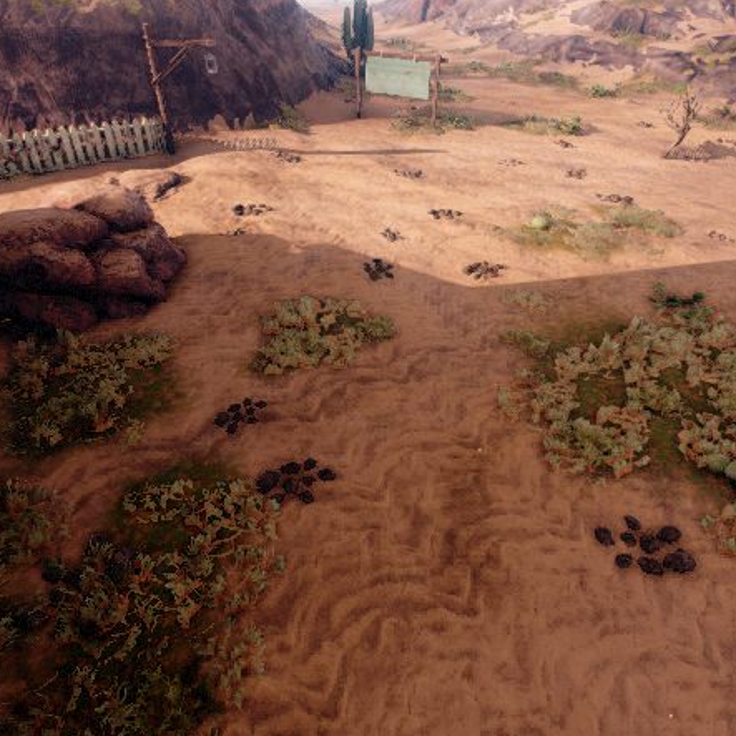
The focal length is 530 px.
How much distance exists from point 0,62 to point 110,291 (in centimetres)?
1049

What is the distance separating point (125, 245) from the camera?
8.46m

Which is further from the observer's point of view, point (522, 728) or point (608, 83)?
point (608, 83)

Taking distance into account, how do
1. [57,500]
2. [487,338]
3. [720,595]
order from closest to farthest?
[720,595]
[57,500]
[487,338]

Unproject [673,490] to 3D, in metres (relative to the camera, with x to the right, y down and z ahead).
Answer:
(3.35, 1.33, 5.86)

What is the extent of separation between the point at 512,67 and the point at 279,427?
95.5ft

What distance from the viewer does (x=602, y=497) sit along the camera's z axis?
5.75 metres

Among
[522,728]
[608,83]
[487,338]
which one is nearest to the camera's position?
[522,728]

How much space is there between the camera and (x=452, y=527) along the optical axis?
5387mm

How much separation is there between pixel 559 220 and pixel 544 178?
2992 mm

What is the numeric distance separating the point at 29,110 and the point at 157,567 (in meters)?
14.3

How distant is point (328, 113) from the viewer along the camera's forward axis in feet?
61.9

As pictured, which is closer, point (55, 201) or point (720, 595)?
point (720, 595)

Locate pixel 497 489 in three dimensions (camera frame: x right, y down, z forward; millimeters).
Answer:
(1396, 1285, 5773)

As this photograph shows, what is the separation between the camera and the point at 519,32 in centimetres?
3280

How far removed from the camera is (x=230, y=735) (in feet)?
12.9

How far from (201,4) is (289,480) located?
18096 millimetres

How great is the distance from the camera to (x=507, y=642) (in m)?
4.53

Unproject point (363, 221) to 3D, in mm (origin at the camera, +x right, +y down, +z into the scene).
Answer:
(-103, -3186, 11330)

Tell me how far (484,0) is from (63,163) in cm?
3930

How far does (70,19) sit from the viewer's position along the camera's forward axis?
1446 cm

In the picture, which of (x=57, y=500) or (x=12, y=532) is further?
(x=57, y=500)

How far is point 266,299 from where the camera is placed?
871 centimetres
